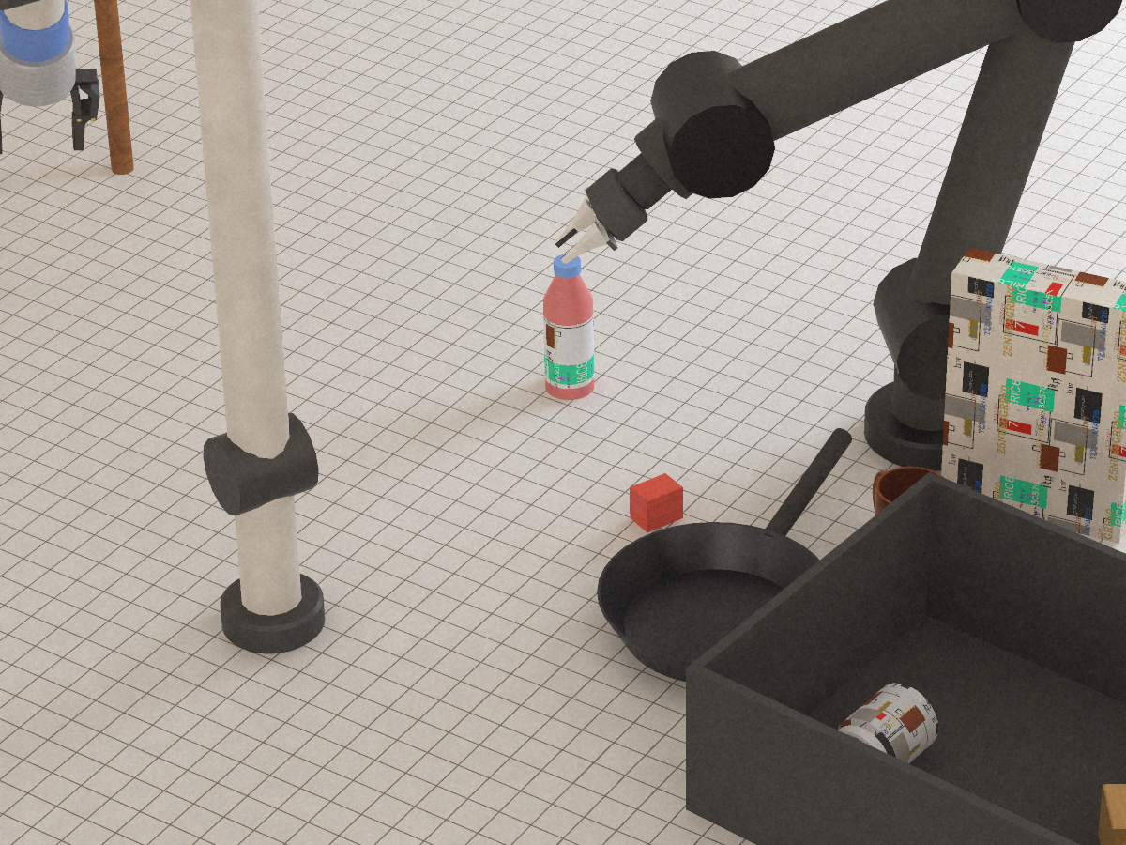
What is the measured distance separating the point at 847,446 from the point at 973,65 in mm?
990

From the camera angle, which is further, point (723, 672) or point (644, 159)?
point (644, 159)

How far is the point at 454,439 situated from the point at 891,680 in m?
0.627

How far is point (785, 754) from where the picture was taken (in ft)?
10.456

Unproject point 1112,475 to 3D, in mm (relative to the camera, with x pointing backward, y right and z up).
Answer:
(-3618, 569, -55)

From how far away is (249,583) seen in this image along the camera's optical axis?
11.516ft

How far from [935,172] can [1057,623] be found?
1005 mm

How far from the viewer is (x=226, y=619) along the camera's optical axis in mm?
3529

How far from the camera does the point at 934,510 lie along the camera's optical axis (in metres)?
3.482

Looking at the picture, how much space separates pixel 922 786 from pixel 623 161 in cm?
143.8

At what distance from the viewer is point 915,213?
4229 millimetres

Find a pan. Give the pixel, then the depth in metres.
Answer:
(707, 576), 3.617 metres

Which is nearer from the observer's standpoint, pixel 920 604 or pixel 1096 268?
pixel 920 604

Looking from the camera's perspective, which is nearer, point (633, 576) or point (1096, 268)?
point (633, 576)

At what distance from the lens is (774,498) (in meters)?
3.740

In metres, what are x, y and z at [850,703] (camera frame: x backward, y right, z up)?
(-3.441, 0.283, -0.277)

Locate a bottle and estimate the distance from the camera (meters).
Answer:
(569, 333), 3.855 meters

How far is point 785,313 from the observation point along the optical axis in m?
4.047

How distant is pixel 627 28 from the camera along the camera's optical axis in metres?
4.642
